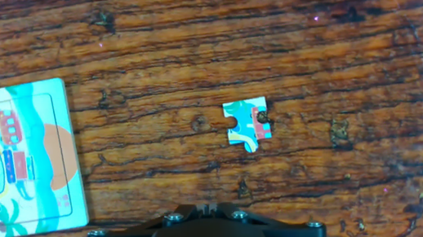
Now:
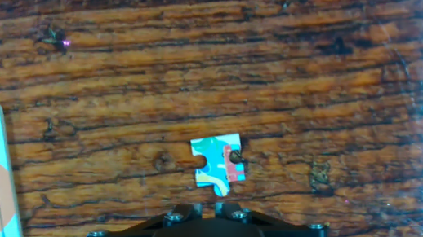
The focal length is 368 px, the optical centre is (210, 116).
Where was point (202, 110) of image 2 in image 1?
[231, 77]
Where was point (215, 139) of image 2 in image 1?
[244, 102]
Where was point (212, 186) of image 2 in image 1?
[243, 143]
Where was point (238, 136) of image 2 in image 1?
[264, 99]
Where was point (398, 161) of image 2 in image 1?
[412, 117]
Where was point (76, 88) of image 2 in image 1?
[124, 62]
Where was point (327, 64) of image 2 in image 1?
[342, 31]
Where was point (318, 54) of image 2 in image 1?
[334, 23]
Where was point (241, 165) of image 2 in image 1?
[267, 125]
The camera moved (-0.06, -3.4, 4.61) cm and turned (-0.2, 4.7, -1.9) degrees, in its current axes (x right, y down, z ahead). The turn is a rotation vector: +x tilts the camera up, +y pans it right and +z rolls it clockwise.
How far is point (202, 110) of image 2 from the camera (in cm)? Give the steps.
Match in image 1: (231, 77)
Lens distortion: small
With the camera's turn undone = (231, 77) rotated by (0.2, -4.7, 1.9) degrees = (202, 76)
Shift in y = 76 − 110 = -34 px
Pixels from centre = 76 − 116 = -40 px
Depth = (focal length × move down − pixels from centre × move ahead) / shift = (368 × (-3.4) − (-40) × 4.61) / (-34) = (-1251.2 − (-184.4)) / (-34) = -1066.8 / (-34) = 31.4 cm
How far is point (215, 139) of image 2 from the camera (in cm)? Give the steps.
Match in image 1: (244, 102)
Lens distortion: small
With the camera's turn undone = (244, 102) rotated by (0.2, -4.7, 1.9) degrees = (214, 101)
Shift in y = 101 − 139 = -38 px
Pixels from centre = 101 − 116 = -15 px
Depth = (focal length × move down − pixels from centre × move ahead) / shift = (368 × (-3.4) − (-15) × 4.61) / (-38) = (-1251.2 − (-69.15)) / (-38) = -1182.05 / (-38) = 31.1 cm
